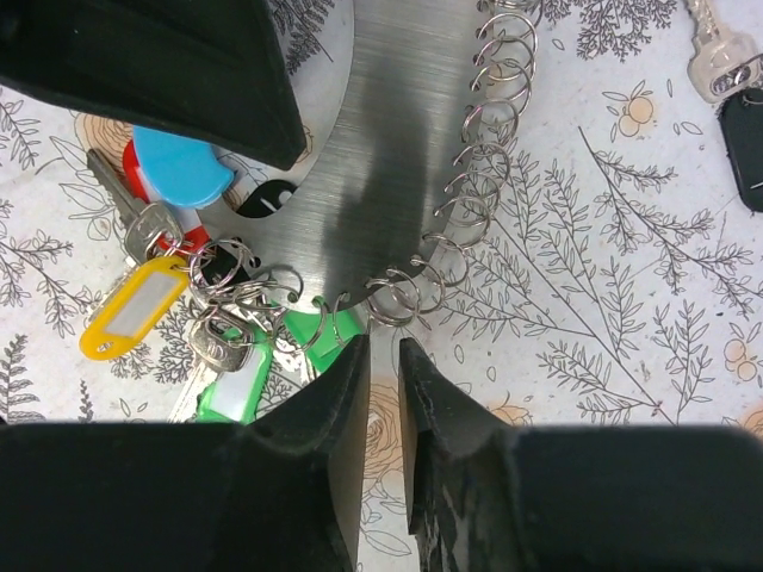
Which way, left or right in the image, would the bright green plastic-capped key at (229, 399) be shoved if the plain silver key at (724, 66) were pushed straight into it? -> left
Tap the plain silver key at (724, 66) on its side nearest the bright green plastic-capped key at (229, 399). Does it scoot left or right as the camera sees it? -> right
